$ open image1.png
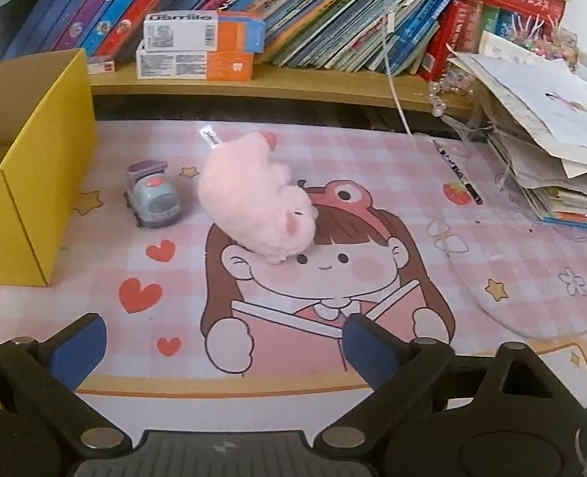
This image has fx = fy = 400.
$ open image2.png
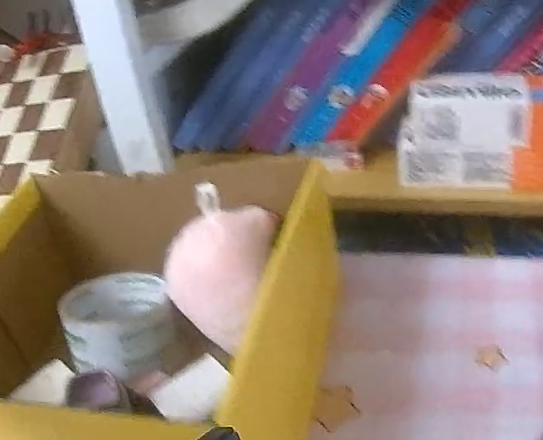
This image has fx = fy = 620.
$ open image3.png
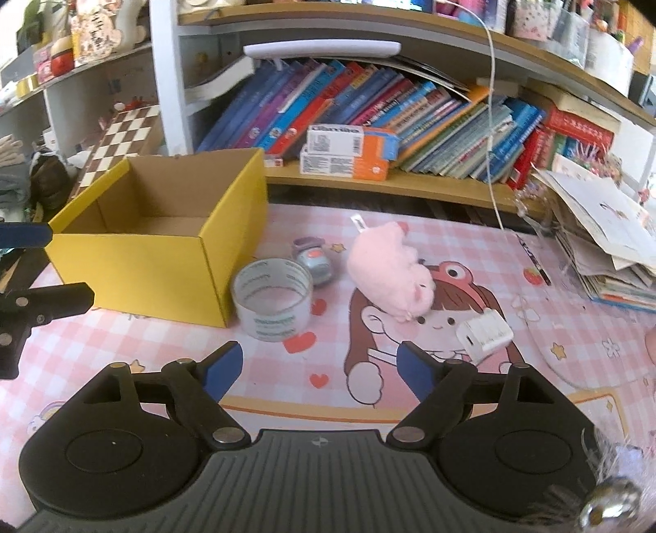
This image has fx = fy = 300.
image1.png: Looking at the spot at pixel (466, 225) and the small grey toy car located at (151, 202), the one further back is the spot at pixel (466, 225).
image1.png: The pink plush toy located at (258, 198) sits 0.313m from the camera.
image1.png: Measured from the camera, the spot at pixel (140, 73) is 0.453m away.
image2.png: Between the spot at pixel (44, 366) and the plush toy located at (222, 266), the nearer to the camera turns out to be the plush toy located at (222, 266).
